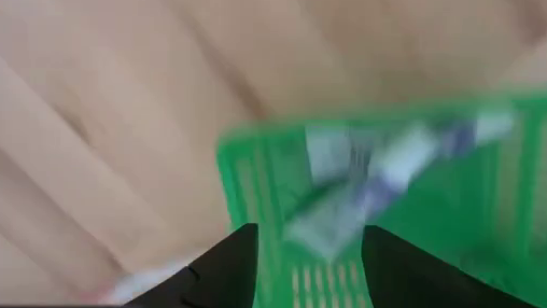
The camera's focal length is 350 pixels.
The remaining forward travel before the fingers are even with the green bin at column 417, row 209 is 0.086m.
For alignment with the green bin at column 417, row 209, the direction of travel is right.
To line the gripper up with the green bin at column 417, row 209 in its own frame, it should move 0.065m right and 0.032m down.
